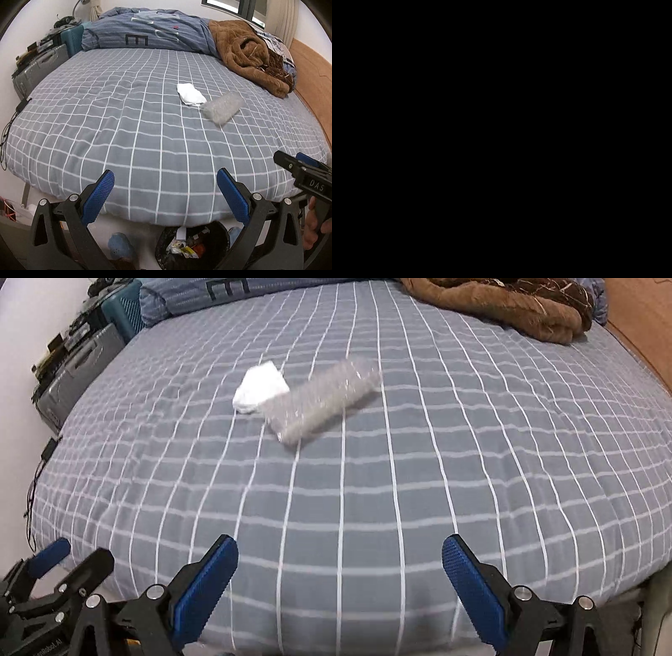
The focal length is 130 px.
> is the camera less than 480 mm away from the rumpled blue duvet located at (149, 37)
Nope
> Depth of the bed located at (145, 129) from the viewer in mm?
261
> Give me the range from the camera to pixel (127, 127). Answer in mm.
257
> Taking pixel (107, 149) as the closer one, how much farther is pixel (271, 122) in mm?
121
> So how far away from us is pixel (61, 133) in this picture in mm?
226
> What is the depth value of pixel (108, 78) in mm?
391
